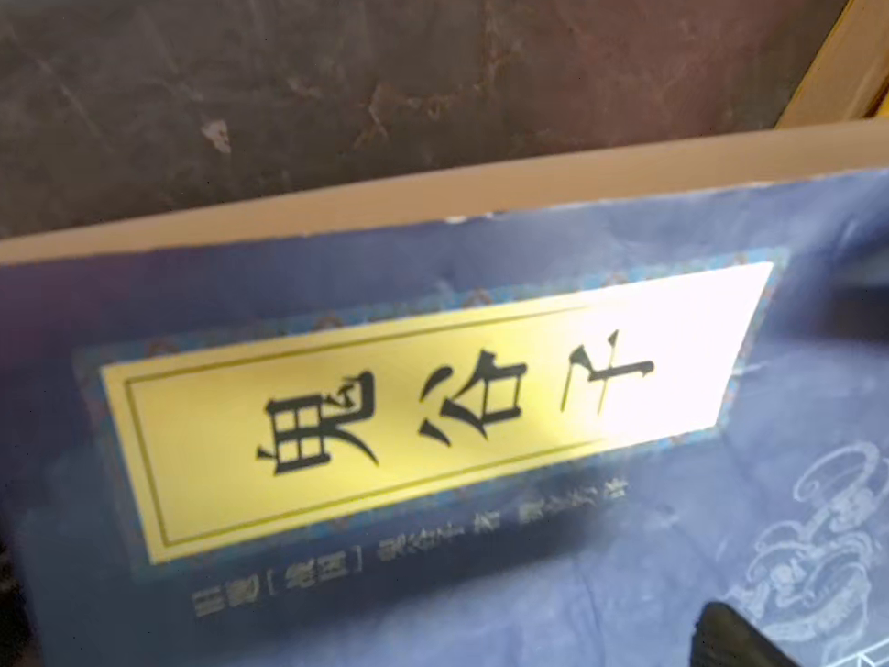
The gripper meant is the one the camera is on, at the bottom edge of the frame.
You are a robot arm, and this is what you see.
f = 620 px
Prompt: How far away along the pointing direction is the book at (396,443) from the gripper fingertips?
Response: About 0.01 m.

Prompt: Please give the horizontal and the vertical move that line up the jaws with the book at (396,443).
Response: Right by 0.00 m, up by 0.03 m.

